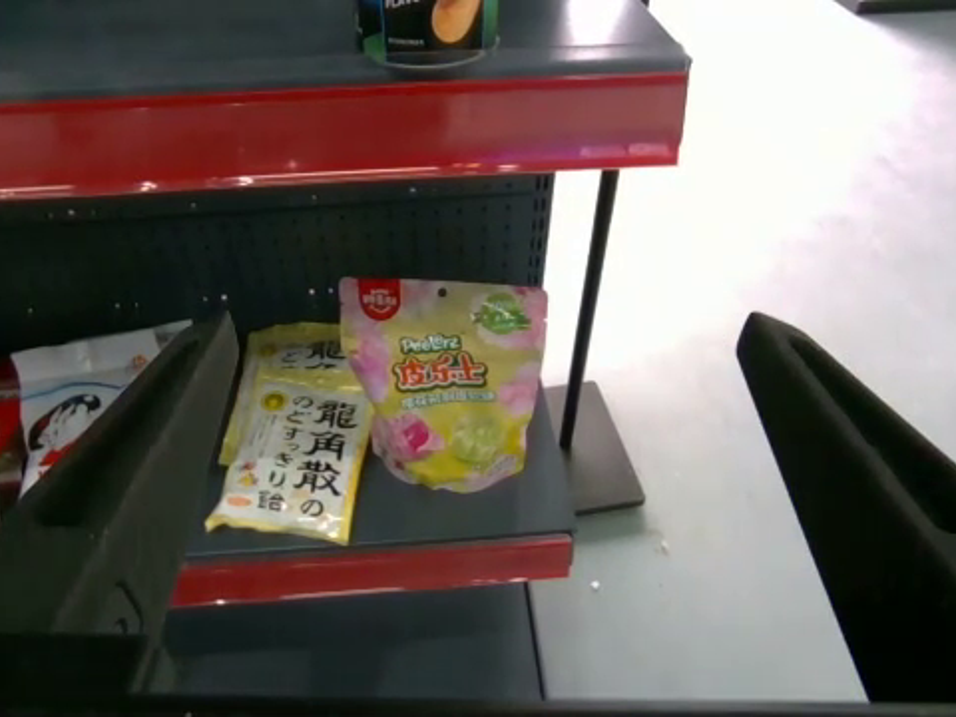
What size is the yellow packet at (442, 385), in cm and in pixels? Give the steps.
Real size ≈ 15.2 cm
Edge pixels: (362, 381), (536, 391)
Size in pixels = √((536 - 362)² + (391 - 381)²) = 174 px
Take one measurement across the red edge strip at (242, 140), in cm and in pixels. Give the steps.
Real size ≈ 3.7 cm
Edge pixels: (240, 95), (245, 187)
Size in pixels = √((245 - 240)² + (187 - 95)²) = 92 px
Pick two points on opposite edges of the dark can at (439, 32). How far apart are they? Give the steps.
Real size ≈ 6.1 cm
Edge pixels: (359, 32), (496, 32)
Size in pixels = 496 - 359 = 137 px
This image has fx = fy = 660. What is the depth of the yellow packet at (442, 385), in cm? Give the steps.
Distance from the camera = focal length · real size / size in pixels = 660 · 15.2 / 174 = 57.7 cm
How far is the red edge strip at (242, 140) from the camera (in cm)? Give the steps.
Distance from the camera = focal length · real size / size in pixels = 660 · 3.7 / 92 = 26.5 cm
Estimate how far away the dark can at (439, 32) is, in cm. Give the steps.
Distance from the camera = focal length · real size / size in pixels = 660 · 6.1 / 137 = 29.4 cm
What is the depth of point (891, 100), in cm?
208.3
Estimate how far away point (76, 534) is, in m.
0.08
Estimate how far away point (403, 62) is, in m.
0.28
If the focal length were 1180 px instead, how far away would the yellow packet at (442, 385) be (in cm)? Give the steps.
Distance from the camera = focal length · real size / size in pixels = 1180 · 15.2 / 174 = 103.1 cm
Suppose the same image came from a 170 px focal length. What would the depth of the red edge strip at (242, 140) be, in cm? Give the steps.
Distance from the camera = focal length · real size / size in pixels = 170 · 3.7 / 92 = 6.8 cm
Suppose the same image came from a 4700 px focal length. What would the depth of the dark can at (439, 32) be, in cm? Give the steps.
Distance from the camera = focal length · real size / size in pixels = 4700 · 6.1 / 137 = 209.3 cm
